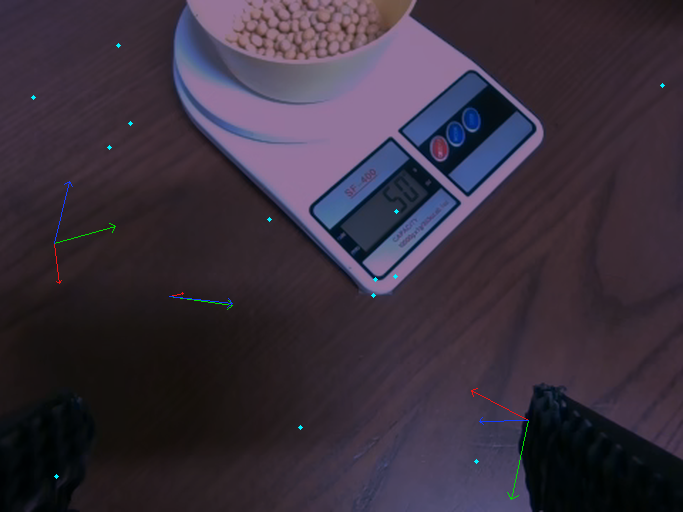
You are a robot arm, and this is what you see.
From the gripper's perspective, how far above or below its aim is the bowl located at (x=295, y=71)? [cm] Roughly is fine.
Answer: up by 6 centimetres
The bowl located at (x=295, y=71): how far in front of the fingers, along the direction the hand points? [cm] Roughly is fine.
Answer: around 16 centimetres
